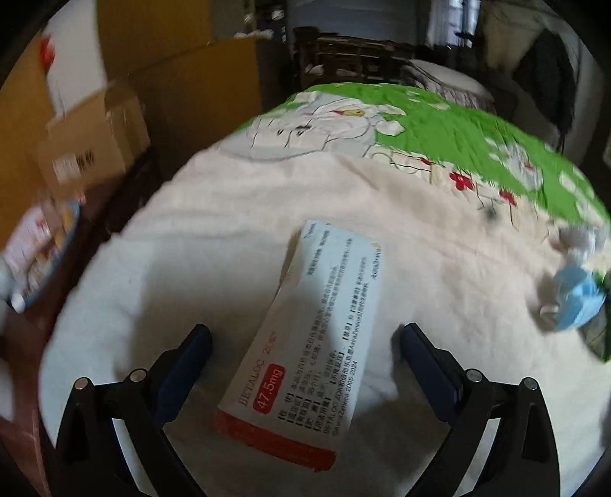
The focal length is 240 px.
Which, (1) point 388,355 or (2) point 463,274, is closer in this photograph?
(1) point 388,355

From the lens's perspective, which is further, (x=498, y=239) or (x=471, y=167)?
(x=471, y=167)

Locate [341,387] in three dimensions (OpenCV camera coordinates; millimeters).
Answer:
(13, 48, 80)

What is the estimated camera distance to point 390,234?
0.459 ft

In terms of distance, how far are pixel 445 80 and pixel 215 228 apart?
1890mm

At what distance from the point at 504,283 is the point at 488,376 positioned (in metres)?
0.066

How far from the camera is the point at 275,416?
6.9 cm

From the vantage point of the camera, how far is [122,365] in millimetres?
87

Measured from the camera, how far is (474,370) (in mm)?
63

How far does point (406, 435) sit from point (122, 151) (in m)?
0.729

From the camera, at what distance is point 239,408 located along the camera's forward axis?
7.0 cm

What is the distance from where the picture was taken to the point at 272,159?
0.615 feet

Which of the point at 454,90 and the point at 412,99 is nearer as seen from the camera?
the point at 412,99

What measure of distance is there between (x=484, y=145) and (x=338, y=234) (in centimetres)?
31.5

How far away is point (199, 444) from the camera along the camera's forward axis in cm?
7.1

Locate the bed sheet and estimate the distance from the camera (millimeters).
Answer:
(229,214), 155 millimeters

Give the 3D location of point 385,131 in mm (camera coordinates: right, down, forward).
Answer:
(91, -150, 235)

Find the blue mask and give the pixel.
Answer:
(577, 302)

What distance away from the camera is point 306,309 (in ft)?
0.328
